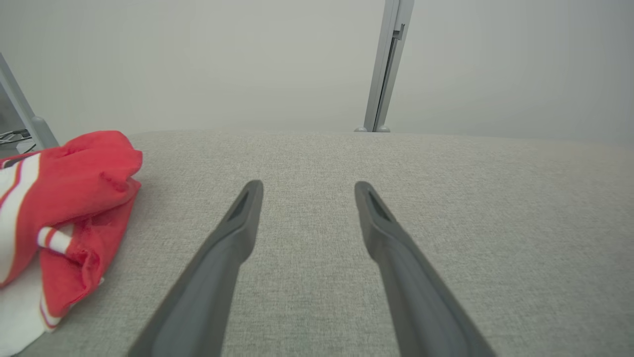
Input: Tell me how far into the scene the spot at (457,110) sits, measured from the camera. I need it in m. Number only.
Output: 0.679
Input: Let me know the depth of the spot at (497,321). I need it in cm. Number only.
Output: 15.5
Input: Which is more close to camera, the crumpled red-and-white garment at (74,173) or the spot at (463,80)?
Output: crumpled red-and-white garment at (74,173)
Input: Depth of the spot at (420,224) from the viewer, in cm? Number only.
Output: 22.0
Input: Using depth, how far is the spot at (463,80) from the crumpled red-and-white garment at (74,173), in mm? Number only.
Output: 772
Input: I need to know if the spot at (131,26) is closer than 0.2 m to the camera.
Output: no
